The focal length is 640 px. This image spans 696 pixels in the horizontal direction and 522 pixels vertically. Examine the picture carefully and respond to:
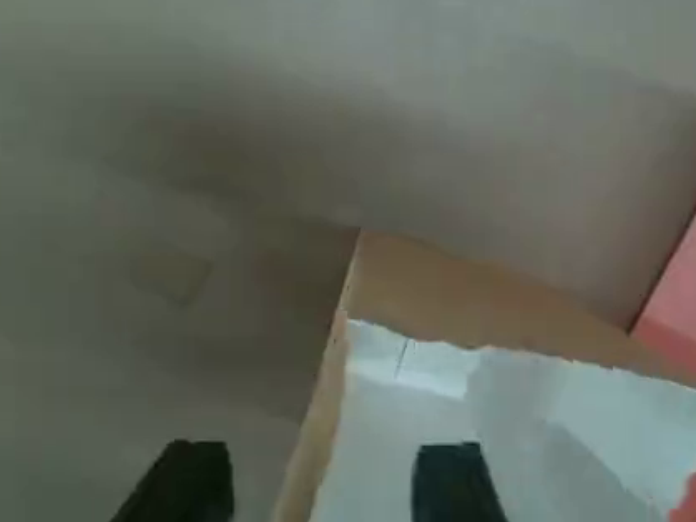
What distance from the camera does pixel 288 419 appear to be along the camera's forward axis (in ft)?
0.939

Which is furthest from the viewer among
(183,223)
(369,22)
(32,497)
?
(32,497)

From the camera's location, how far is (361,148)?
0.818 feet

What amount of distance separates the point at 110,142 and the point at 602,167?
0.192 metres

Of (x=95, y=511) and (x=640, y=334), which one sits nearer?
(x=640, y=334)

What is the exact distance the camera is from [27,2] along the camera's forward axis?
0.231 m

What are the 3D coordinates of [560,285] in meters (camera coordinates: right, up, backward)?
(0.090, -0.010, -0.268)

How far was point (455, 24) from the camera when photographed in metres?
0.236

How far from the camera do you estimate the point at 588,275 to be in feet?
0.876

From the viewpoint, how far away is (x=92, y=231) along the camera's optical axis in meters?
0.258

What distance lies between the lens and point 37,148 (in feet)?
0.812

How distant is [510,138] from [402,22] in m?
0.060

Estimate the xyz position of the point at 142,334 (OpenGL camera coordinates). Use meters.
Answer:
(-0.086, -0.031, -0.272)

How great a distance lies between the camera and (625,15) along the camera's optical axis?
23.5 cm

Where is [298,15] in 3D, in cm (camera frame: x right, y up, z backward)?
(-1.8, 8.9, -23.4)

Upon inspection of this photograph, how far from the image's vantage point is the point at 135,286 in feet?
0.871

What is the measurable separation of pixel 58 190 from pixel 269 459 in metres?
0.146

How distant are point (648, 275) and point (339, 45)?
0.159m

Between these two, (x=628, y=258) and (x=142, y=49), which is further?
(x=628, y=258)

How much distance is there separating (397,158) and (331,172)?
26mm

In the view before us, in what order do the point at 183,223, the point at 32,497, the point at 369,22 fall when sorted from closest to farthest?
1. the point at 369,22
2. the point at 183,223
3. the point at 32,497

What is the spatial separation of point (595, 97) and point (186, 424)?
0.718ft

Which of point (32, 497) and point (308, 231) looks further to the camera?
point (32, 497)
